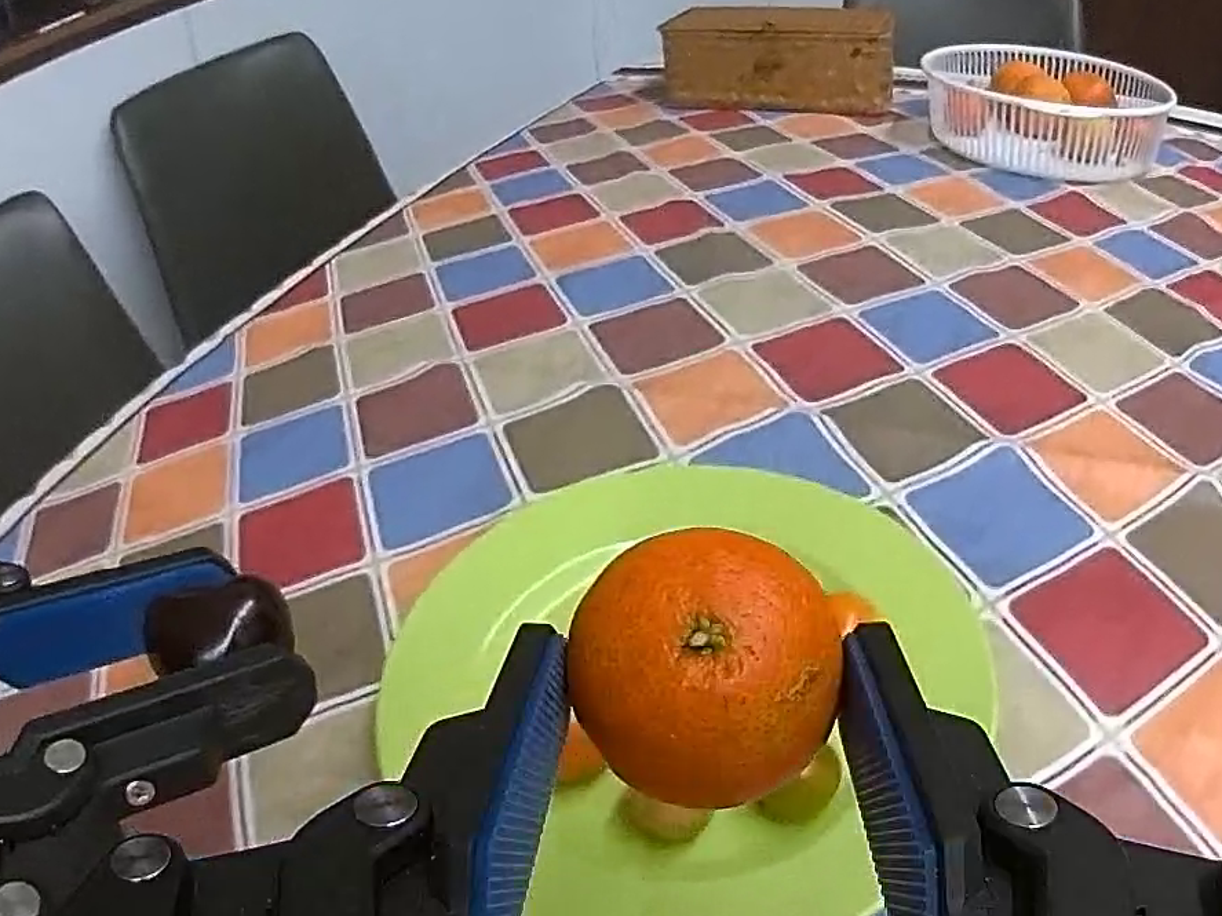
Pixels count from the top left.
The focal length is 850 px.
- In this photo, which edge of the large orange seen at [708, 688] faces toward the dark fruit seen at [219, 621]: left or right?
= left
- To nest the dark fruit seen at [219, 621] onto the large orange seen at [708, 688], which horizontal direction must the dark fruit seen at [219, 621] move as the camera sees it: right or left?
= right
